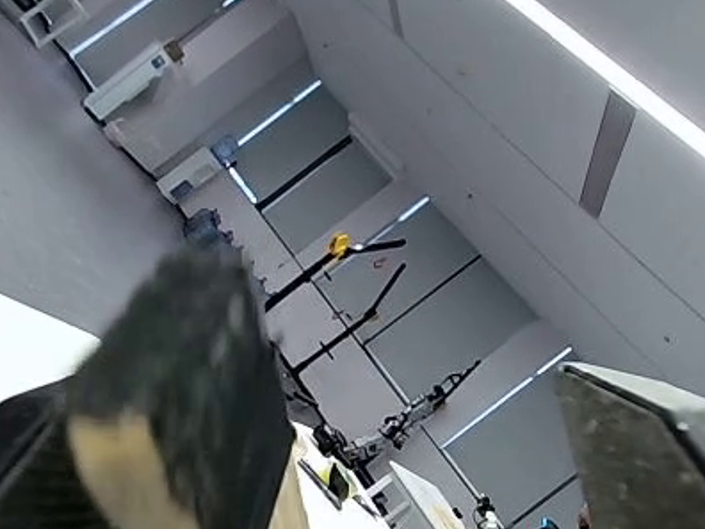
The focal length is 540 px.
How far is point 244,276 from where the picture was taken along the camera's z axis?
0.071 metres

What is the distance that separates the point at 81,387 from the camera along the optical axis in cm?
5.3

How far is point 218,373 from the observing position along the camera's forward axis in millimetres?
63

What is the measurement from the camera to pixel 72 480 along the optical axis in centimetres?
6.2

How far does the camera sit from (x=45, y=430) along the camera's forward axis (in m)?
0.060

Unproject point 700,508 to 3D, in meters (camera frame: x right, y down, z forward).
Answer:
(0.037, 0.026, 0.052)

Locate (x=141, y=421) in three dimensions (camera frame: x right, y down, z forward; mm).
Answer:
(-20, 15, 50)

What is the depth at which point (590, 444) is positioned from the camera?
0.079 meters

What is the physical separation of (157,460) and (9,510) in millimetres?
16

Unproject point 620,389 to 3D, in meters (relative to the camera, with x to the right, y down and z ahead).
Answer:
(0.038, 0.018, 0.073)

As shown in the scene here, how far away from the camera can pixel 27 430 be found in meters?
0.060

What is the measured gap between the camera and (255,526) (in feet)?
0.238

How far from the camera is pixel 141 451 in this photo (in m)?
0.052
